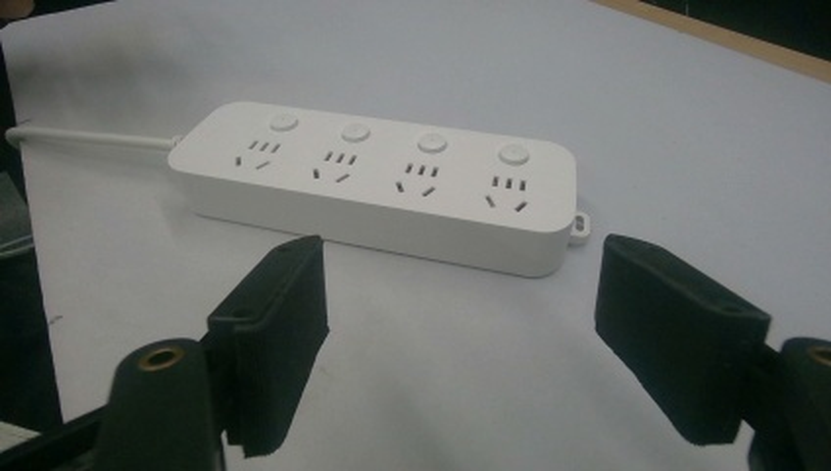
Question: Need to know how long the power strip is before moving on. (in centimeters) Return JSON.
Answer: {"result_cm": 21.5}

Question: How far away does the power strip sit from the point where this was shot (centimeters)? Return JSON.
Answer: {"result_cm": 19.4}

